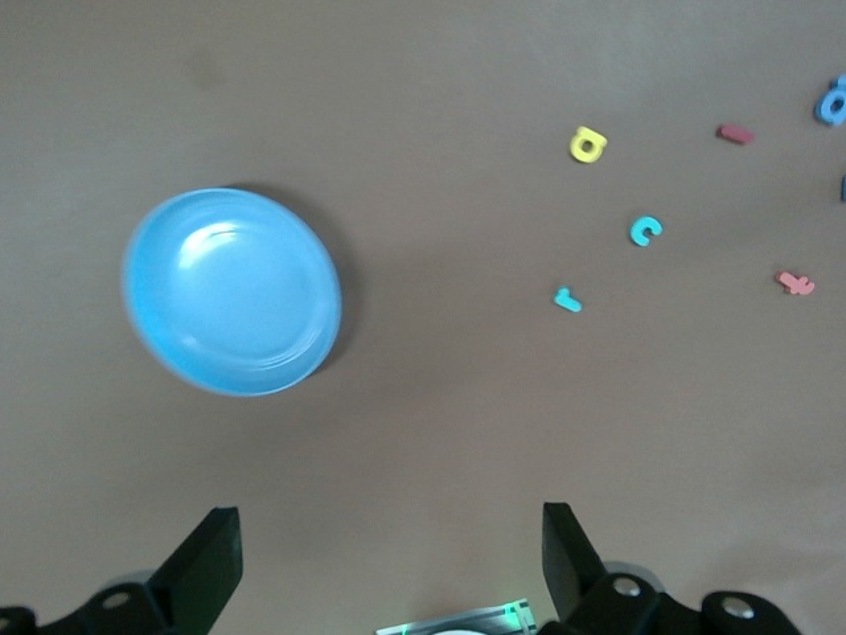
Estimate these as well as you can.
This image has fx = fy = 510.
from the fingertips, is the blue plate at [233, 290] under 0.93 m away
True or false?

true

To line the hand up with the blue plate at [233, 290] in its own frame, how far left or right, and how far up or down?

0.175 m to the left, 0.065 m up

